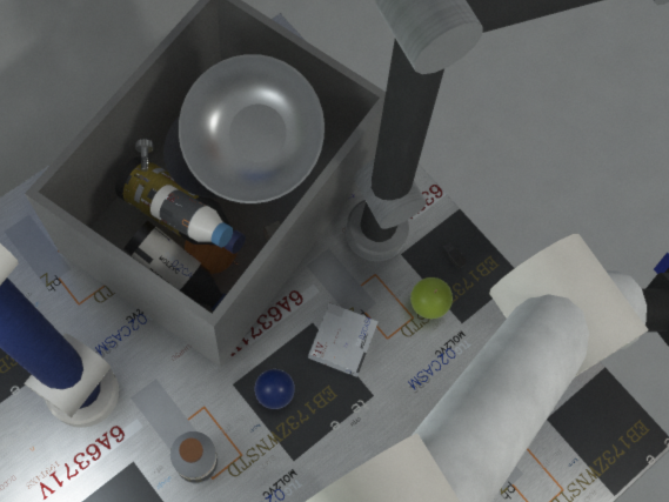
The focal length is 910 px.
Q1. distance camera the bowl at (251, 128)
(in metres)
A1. 1.26

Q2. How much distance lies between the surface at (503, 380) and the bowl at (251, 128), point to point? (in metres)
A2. 0.60

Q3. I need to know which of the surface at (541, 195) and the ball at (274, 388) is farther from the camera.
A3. surface at (541, 195)

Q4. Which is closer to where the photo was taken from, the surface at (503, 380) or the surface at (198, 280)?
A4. surface at (503, 380)

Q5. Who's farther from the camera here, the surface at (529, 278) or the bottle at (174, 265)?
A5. bottle at (174, 265)

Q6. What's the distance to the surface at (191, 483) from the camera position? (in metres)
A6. 1.26

